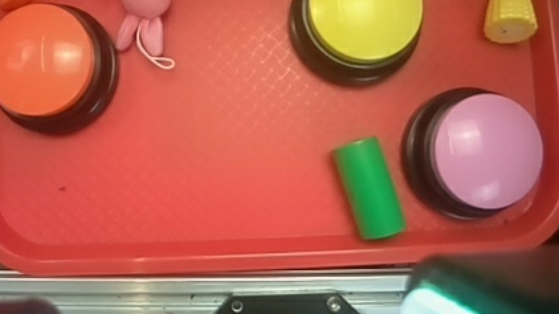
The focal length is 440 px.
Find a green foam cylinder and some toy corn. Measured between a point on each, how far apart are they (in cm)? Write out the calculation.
Green foam cylinder: at (370, 190), depth ~ 27.8 cm
Toy corn: at (509, 9), depth ~ 27.9 cm
Difference in the image plane ~ 15.3 cm
Depth difference = 27.9 - 27.8 = 0.1 cm
Straight-line distance = sqrt(difference in the image plane**2 + depth difference**2) = sqrt(15.3**2 + 0.1**2) = 15.3 cm
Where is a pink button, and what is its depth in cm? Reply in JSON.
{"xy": [486, 153], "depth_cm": 27.0}
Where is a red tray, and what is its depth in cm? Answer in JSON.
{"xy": [224, 153], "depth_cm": 29.5}
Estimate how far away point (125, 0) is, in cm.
27.8
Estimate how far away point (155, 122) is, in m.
0.29
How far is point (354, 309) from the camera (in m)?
0.28
